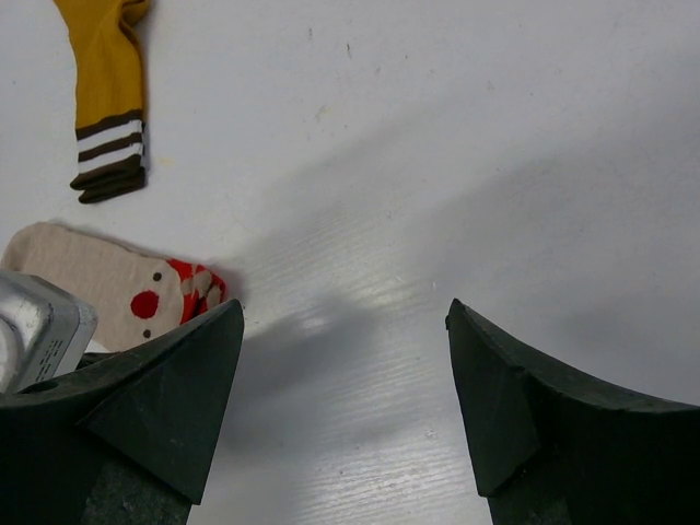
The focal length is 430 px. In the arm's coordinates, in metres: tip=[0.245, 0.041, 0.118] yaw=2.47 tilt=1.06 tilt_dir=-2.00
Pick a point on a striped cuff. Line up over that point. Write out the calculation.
Striped cuff: at (111, 144)
Where the gripper would land: (428, 316)
Error right in the image ≈ -0.265 m
Error up in the image ≈ 0.144 m
Image right, in the arm's axes = (cos(yaw), sin(yaw)) = (cos(2.47), sin(2.47)) = (-0.783, 0.622)
Image up, in the arm's axes = (-sin(yaw), cos(yaw)) = (-0.622, -0.783)
Move = error right · image right + error up · image up = -0.265 · (-0.783, 0.622) + 0.144 · (-0.622, -0.783) = (0.118, -0.278) m
Target = tip + move = (0.245, 0.041) + (0.118, -0.278) = (0.363, -0.237) m
Length of the move = √(0.118² + (-0.278)²) = 0.302 m
Lined up before moving (within 0.02 m)? 0.302 ≥ 0.02, so no
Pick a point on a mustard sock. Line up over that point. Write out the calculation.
Mustard sock: at (111, 88)
Where the gripper would land: (428, 316)
Error right in the image ≈ -0.271 m
Error up in the image ≈ 0.197 m
Image right, in the arm's axes = (cos(yaw), sin(yaw)) = (cos(2.47), sin(2.47)) = (-0.783, 0.622)
Image up, in the arm's axes = (-sin(yaw), cos(yaw)) = (-0.622, -0.783)
Move = error right · image right + error up · image up = -0.271 · (-0.783, 0.622) + 0.197 · (-0.622, -0.783) = (0.090, -0.323) m
Target = tip + move = (0.245, 0.041) + (0.090, -0.323) = (0.335, -0.282) m
Length of the move = √(0.090² + (-0.323)²) = 0.335 m
Lined up before moving (within 0.02 m)? 0.335 ≥ 0.02, so no
